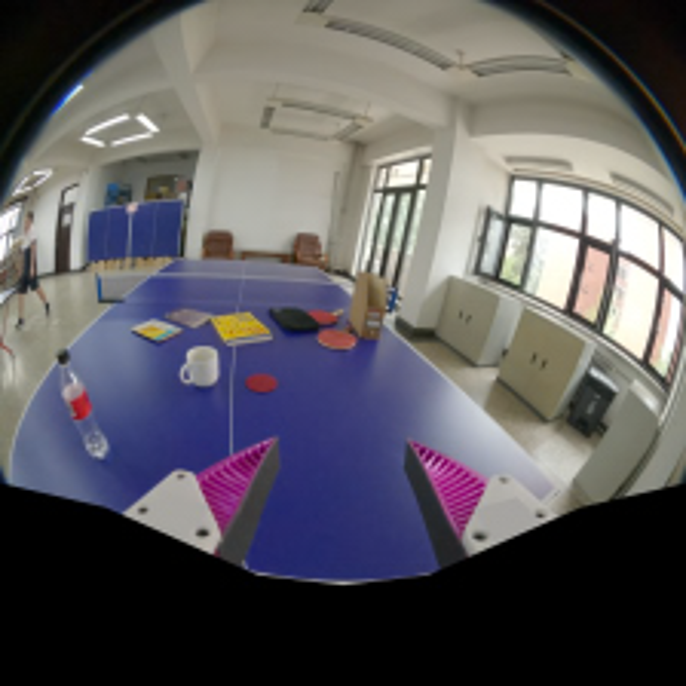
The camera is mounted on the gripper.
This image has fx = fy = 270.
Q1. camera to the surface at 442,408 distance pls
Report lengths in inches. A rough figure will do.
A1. 31 in

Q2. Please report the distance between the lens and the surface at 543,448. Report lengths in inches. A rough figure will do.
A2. 68 in

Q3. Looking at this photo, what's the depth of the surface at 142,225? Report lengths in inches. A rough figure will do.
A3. 177 in

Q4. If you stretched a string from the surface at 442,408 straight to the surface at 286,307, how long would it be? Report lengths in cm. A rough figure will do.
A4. 92 cm

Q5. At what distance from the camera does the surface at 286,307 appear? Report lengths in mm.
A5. 1355 mm

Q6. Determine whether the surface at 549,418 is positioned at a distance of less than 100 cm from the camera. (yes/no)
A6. No

